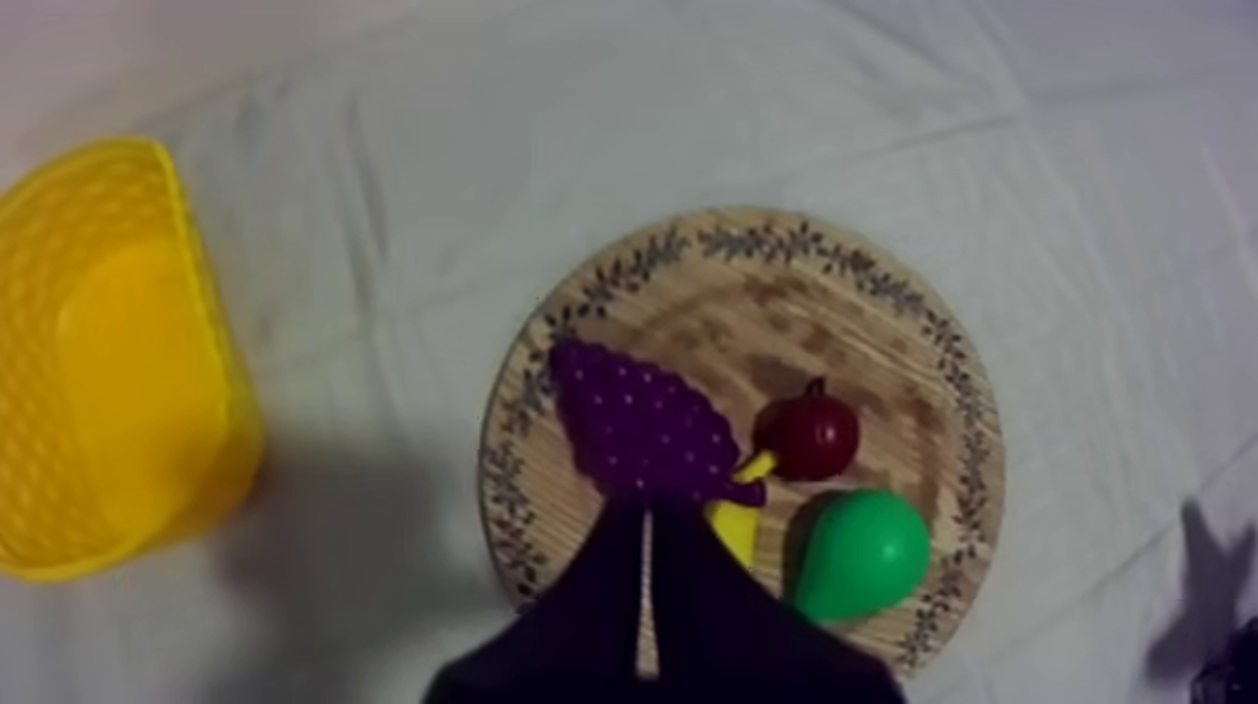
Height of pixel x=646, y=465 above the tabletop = 5 cm
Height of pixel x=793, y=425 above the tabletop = 4 cm
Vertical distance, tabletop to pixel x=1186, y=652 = 0 cm
